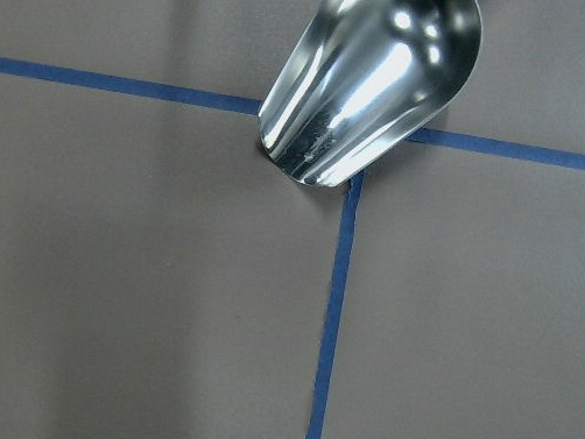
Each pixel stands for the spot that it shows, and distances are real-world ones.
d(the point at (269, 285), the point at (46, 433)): 17.8 cm
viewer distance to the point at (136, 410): 35.0 cm
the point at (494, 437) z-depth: 36.7 cm
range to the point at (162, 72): 35.8 cm
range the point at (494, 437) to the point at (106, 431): 26.1 cm
